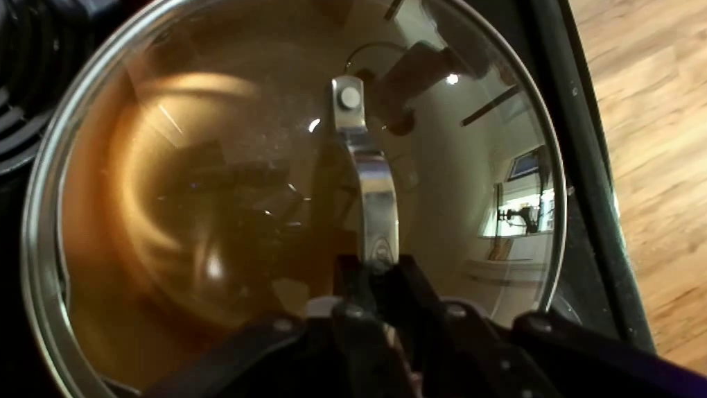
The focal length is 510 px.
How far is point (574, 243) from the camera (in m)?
0.420
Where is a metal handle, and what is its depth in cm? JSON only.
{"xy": [378, 247], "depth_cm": 16.2}
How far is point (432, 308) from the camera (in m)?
0.130
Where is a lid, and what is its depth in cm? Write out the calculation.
Pixel: (279, 102)
Endpoints: (26, 211), (548, 119)
Span in pixels = sqrt((548 - 26)^2 + (211 - 119)^2) = 530 px
Actual span ≈ 20.9 cm
Depth = focal length * actual span / span in pixels = 510 * 20.9 / 530 = 20.1 cm
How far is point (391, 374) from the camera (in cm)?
9.5
